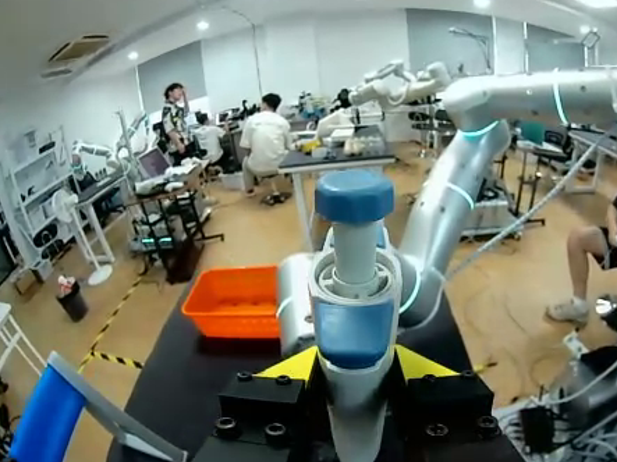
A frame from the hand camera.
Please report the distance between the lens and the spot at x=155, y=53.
Estimated at 4317mm.

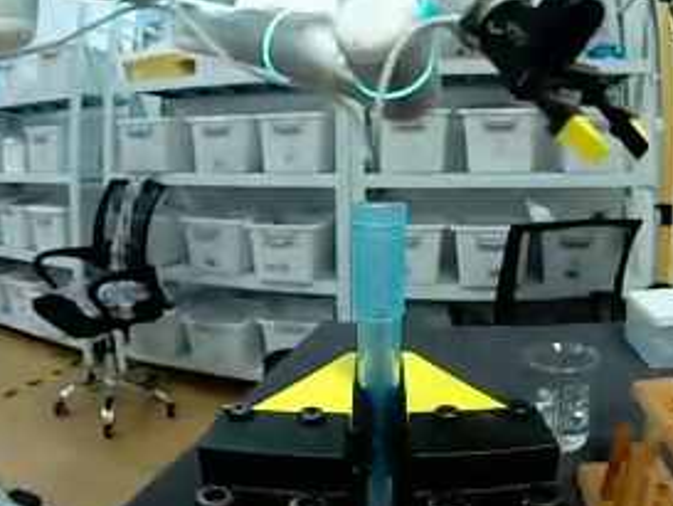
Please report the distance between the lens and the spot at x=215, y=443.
Estimated at 83mm.

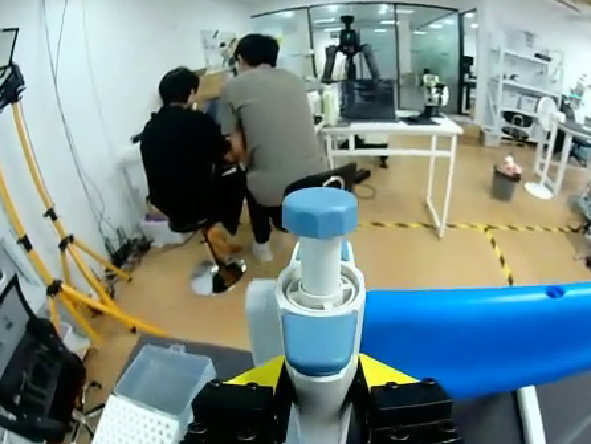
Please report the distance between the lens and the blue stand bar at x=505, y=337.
Estimated at 100mm.

